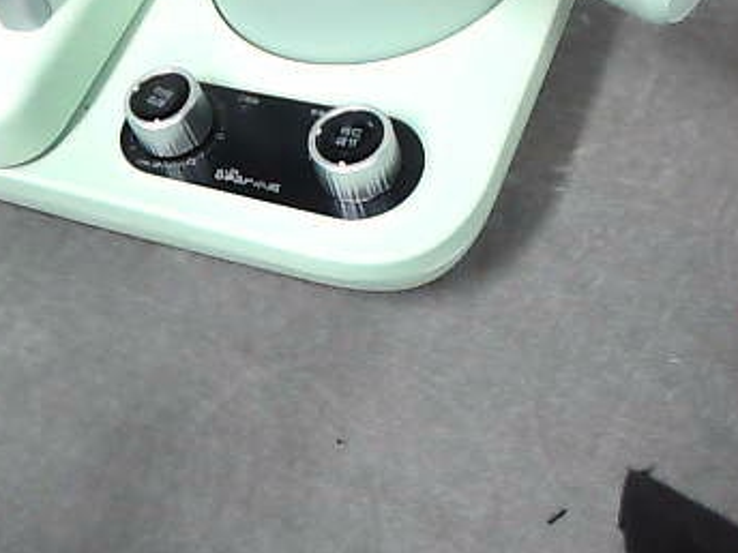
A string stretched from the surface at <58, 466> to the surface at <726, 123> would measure 31.9 centimetres.
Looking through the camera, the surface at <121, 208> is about 40.0 centimetres away.
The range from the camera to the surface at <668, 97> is 44.3 centimetres.
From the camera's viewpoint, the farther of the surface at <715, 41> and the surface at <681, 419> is the surface at <715, 41>.
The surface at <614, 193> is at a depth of 42.3 centimetres.
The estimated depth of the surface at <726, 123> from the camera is 43.2 centimetres.
